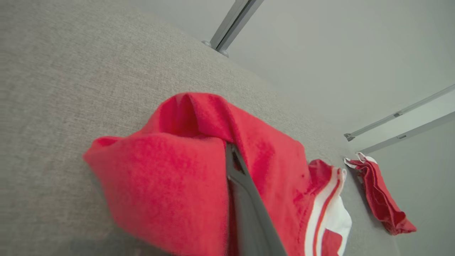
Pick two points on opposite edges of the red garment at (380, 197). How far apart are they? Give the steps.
True size ≈ 14.9 cm
Edge pixels: (358, 160), (402, 233)
Size in the image = √((402 - 358)² + (233 - 160)²) = 85 px
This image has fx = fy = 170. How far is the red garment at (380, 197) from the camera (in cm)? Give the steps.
Depth = focal length × true size / size in the image = 170 × 14.9 / 85 = 29.8 cm
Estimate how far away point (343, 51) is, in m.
0.52
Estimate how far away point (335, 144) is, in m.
0.35
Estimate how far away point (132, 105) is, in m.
0.13
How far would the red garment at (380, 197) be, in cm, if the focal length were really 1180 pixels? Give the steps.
Depth = focal length × true size / size in the image = 1180 × 14.9 / 85 = 206.8 cm
